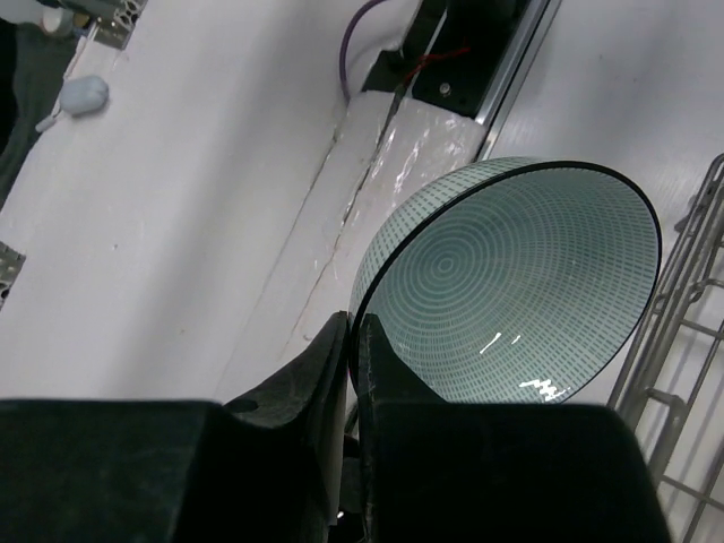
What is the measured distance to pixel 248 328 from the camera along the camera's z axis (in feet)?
1.545

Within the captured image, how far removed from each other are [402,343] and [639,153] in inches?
12.67

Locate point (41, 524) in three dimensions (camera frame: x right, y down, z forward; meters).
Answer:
(-0.022, 0.017, 0.029)

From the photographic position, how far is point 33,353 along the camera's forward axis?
0.564m

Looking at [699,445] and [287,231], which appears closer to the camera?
[699,445]

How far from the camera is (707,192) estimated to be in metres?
0.356

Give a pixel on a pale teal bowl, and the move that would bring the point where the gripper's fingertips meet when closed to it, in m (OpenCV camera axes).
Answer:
(514, 283), offset (0.065, -0.013, 0.035)

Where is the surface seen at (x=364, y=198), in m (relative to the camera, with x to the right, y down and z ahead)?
(-0.006, -0.071, 0.446)

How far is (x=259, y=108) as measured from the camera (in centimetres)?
51.2

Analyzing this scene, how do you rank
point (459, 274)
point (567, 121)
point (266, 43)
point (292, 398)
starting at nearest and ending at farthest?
1. point (292, 398)
2. point (459, 274)
3. point (567, 121)
4. point (266, 43)

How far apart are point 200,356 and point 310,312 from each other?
14.5 centimetres

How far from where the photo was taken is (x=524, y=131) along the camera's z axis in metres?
0.410

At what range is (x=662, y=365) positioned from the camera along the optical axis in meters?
0.348

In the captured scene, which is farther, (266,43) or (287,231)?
(266,43)

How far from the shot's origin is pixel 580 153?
39.2cm

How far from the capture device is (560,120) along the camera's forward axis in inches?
15.82

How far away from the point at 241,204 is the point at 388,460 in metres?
0.500

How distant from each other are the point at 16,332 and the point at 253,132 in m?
0.416
